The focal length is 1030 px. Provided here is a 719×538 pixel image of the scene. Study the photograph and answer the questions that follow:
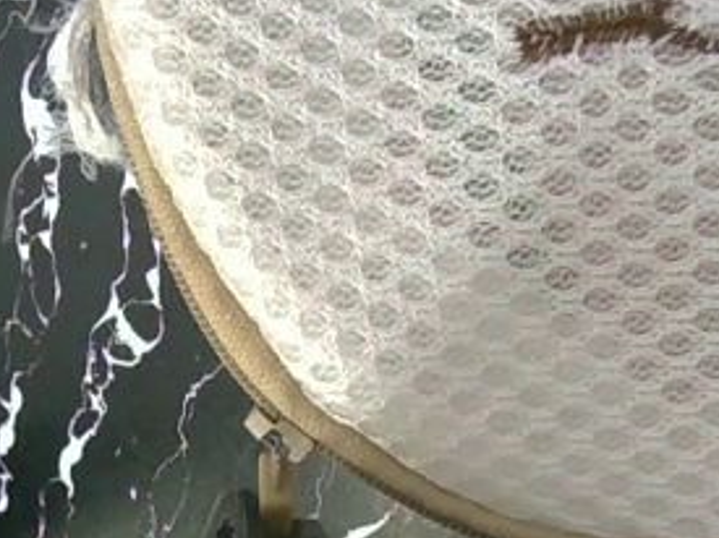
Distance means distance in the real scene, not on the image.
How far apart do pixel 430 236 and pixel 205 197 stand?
0.026 meters

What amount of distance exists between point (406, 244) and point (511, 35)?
2.5 cm

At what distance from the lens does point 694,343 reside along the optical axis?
0.115 meters

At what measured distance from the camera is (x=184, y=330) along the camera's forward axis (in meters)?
0.324

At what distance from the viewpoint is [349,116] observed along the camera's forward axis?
116mm

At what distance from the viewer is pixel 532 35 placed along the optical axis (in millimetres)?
115

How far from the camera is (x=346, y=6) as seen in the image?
0.115m

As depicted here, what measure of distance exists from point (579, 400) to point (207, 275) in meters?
0.044

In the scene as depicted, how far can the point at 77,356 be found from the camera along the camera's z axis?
349 millimetres

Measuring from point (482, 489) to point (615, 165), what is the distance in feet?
0.127

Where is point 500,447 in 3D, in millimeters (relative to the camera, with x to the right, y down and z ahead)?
(16, 21, 117)

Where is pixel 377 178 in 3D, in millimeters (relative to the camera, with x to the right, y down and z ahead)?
(2, -10, 116)

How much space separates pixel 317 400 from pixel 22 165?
0.270m

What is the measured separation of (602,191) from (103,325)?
0.837 feet

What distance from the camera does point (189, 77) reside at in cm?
11.6

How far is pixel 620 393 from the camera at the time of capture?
11.6 cm

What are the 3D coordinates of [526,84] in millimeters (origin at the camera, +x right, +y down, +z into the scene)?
(18, -19, 115)

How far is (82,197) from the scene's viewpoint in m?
0.343
